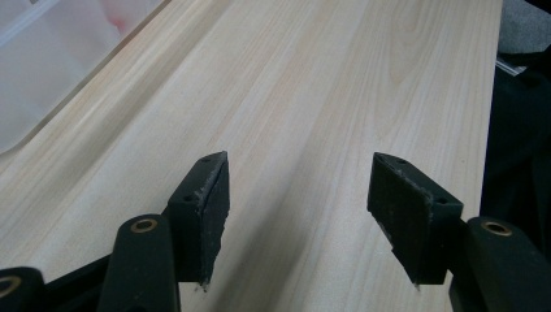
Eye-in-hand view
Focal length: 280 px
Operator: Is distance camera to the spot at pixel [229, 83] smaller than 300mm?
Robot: Yes.
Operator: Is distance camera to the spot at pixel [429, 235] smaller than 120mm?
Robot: Yes.
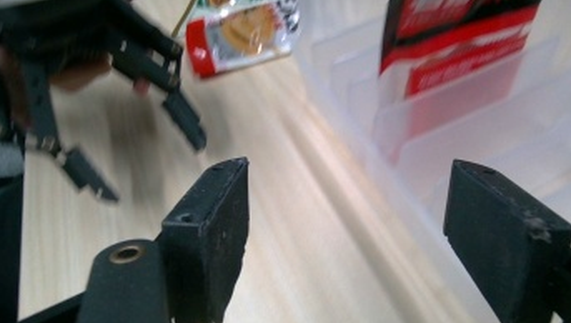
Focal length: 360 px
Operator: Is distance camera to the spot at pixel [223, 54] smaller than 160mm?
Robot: No.
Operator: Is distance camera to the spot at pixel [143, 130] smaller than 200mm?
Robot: No.
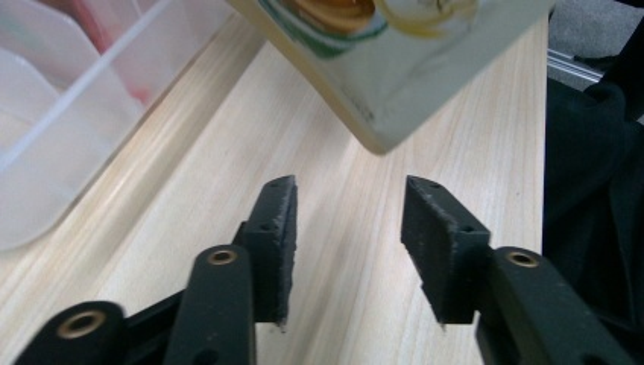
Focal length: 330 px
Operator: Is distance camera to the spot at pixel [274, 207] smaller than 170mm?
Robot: Yes.
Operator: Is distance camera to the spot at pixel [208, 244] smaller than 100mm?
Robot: No.
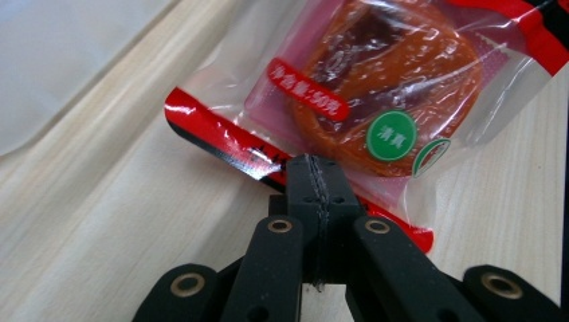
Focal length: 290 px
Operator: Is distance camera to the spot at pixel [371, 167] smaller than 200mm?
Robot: Yes.
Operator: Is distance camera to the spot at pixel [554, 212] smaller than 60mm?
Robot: No.
